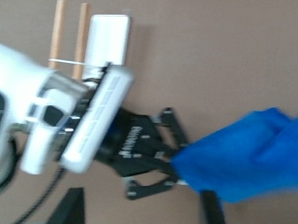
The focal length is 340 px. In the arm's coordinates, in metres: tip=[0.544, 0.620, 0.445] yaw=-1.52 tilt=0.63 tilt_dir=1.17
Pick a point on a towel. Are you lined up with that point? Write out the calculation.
Towel: pixel (261, 155)
Spot straight below the gripper: (289, 160)
Offset right in the picture ≈ -0.029 m
Offset up in the picture ≈ 0.006 m
Picture right, in the arm's axes = (cos(yaw), sin(yaw)) = (cos(-1.52), sin(-1.52)) = (0.051, -0.999)
Picture up, in the arm's axes = (-sin(yaw), cos(yaw)) = (0.999, 0.051)
Move = offset right × picture right + offset up × picture up = -0.029 × (0.051, -0.999) + 0.006 × (0.999, 0.051) = (0.005, 0.029) m
New position = tip + move = (0.544, 0.620) + (0.005, 0.029) = (0.549, 0.649) m
Length of the move = √(0.005² + 0.029²) = 0.029 m
Lined up (within 0.02 m)? 0.029 ≥ 0.02, so no
